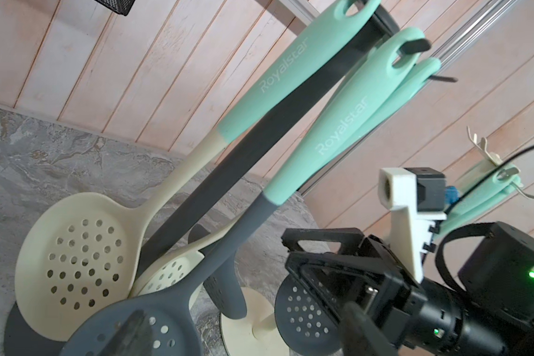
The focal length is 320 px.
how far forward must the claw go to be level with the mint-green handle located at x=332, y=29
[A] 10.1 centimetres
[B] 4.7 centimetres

[A] 10.1 centimetres

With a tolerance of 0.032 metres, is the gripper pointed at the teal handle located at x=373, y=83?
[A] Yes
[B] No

[B] No

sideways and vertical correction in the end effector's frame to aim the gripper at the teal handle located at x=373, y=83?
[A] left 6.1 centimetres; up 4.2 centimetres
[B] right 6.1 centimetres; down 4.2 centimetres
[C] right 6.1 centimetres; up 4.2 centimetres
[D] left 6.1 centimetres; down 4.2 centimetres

[C] right 6.1 centimetres; up 4.2 centimetres

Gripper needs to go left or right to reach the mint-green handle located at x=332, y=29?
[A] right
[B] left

[A] right

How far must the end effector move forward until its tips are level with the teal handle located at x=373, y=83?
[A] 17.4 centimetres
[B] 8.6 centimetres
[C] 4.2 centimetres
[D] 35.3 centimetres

[B] 8.6 centimetres

